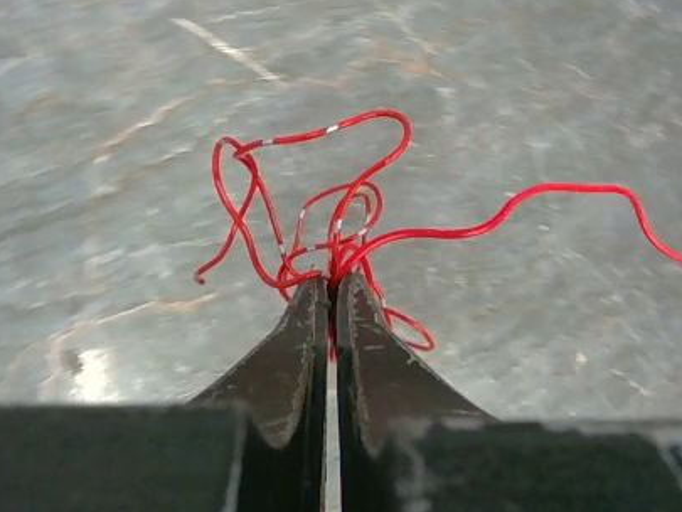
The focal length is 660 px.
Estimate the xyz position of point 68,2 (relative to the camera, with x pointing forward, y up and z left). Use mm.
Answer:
(337, 133, 143)

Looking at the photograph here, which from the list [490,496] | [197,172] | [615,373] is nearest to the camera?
[490,496]

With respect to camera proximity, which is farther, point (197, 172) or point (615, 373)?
point (615, 373)

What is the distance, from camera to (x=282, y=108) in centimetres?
35.0

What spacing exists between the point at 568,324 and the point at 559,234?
49 mm

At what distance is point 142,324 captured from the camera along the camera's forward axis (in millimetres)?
320

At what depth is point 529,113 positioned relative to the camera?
0.377 m

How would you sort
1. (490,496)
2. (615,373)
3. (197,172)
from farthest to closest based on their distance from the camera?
(615,373) > (197,172) > (490,496)

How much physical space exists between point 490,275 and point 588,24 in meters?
0.172

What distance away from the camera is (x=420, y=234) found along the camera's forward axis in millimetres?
352

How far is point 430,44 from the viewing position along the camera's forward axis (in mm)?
372

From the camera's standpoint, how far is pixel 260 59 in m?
0.352

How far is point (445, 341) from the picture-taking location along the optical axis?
0.347 m

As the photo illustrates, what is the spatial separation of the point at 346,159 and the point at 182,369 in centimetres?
13.6

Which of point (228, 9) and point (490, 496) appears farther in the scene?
point (228, 9)

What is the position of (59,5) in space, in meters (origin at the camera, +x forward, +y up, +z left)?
(0.336, 0.131, 0.147)

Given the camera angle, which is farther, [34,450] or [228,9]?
[228,9]

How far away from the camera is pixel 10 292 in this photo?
12.27 inches

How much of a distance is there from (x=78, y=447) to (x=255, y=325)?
299 millimetres

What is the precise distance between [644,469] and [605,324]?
1.176ft

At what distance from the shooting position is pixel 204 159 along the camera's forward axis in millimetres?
338

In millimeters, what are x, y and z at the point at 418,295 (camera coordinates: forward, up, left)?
(348, -20, -40)

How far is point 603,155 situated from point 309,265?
7.33 inches
